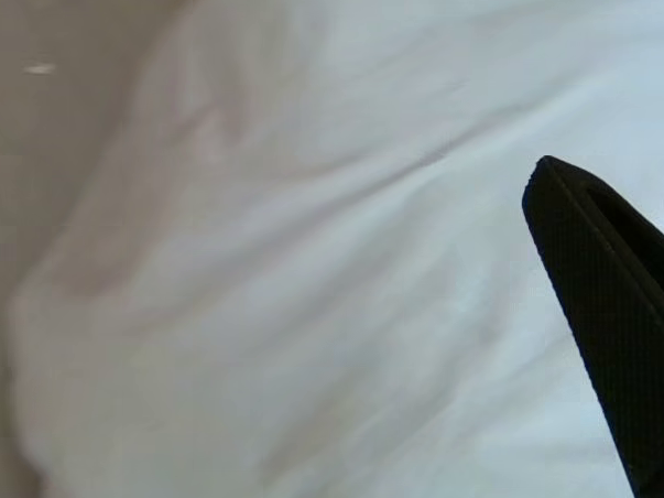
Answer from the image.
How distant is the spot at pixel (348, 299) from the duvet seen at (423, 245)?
The distance is about 4 centimetres.
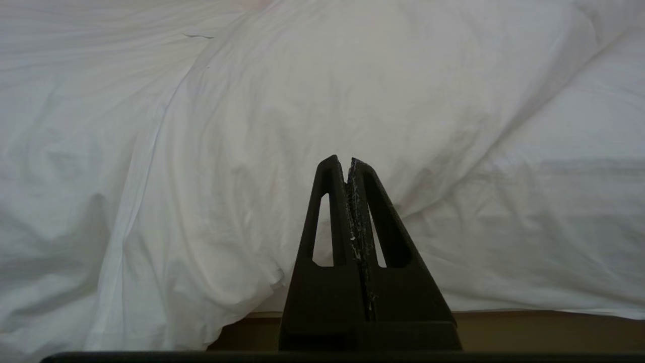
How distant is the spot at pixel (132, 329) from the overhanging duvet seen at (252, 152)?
The distance is about 18 centimetres.
